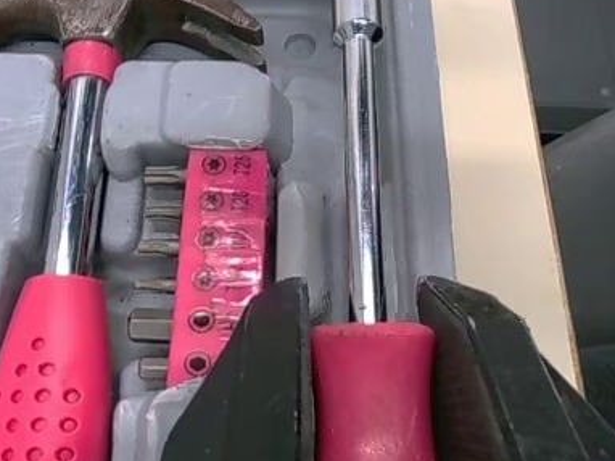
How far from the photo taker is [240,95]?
128 mm

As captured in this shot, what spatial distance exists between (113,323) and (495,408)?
0.255ft

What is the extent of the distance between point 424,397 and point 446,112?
87mm

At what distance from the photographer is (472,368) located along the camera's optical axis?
7.2cm

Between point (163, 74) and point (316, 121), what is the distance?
3.3 centimetres

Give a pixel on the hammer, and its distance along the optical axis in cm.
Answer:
(66, 334), 10.9 cm

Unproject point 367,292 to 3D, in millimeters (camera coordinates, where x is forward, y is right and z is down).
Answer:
(99, 10, 10)

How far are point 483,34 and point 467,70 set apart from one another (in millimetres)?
12

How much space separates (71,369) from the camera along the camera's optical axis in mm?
107

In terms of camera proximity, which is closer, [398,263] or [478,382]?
[478,382]

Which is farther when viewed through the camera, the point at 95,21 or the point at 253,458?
the point at 95,21

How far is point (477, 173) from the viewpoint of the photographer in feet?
0.473

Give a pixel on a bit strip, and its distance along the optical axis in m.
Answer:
[206,266], 0.116 m

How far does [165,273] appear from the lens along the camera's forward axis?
0.123m

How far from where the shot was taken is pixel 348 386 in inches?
3.19

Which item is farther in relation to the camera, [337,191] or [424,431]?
[337,191]

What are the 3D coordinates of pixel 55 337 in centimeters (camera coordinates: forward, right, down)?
(10.9, -4.3, 1.8)

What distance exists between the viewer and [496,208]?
140mm

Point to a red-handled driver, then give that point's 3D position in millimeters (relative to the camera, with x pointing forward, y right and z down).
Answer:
[358,91], at (116, 9, -25)

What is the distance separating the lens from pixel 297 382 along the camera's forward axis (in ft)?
0.230
